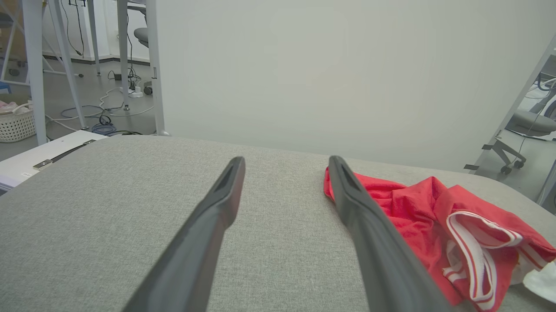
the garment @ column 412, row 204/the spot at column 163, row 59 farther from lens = the spot at column 163, row 59
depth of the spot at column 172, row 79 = 25.6 in
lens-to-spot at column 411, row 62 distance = 24.4 in
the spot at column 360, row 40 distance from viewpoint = 23.3 in
